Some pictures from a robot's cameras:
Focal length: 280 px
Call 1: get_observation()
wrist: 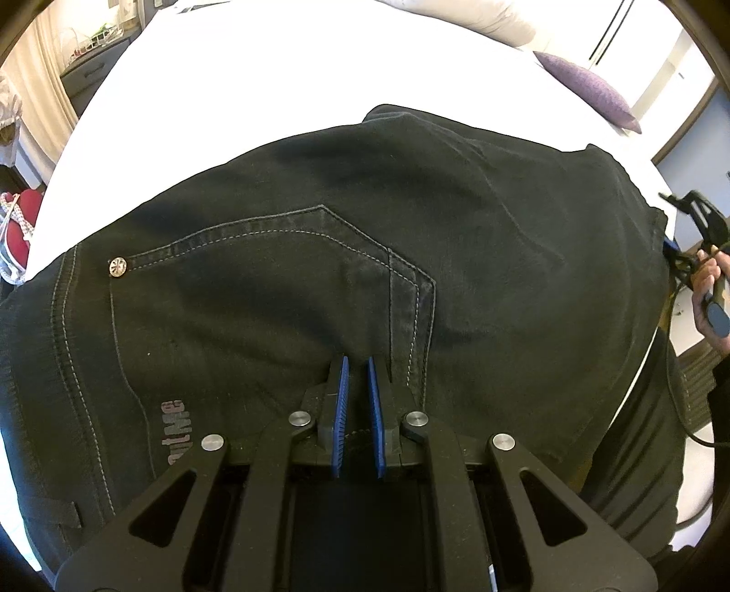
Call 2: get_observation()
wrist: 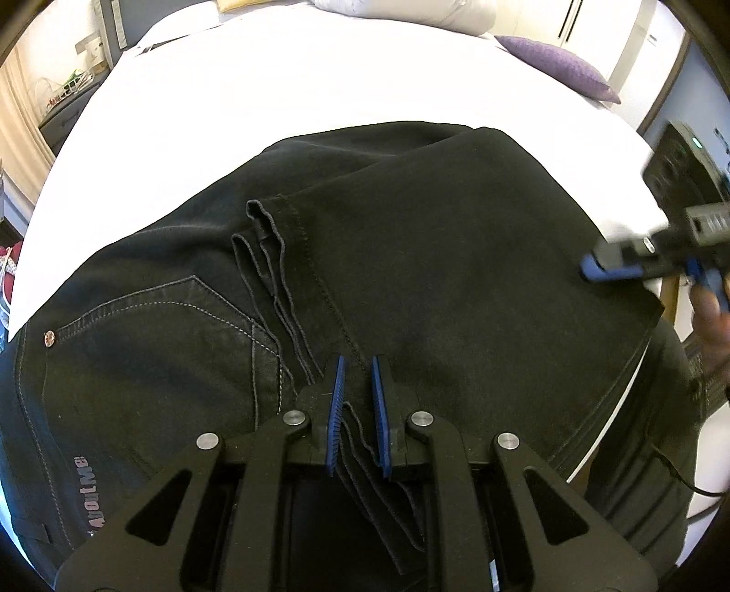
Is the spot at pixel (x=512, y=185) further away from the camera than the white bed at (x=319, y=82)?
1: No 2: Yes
1

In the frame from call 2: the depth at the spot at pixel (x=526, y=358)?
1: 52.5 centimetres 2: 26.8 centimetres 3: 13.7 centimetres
3

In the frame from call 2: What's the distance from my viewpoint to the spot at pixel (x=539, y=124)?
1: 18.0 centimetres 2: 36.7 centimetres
2

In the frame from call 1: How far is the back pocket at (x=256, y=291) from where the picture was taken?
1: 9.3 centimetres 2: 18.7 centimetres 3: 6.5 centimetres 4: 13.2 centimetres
4

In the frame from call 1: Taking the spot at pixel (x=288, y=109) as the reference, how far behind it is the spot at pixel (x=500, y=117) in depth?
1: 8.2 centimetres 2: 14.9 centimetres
1

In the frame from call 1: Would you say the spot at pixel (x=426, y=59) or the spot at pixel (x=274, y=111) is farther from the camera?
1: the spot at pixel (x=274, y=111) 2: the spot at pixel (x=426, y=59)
2

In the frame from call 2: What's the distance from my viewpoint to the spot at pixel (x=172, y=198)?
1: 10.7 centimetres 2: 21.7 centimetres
2

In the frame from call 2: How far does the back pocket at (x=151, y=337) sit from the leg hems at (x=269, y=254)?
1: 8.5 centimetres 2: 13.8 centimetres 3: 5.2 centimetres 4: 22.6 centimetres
1

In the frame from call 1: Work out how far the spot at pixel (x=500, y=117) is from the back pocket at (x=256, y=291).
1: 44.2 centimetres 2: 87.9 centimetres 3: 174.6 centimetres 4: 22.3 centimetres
1

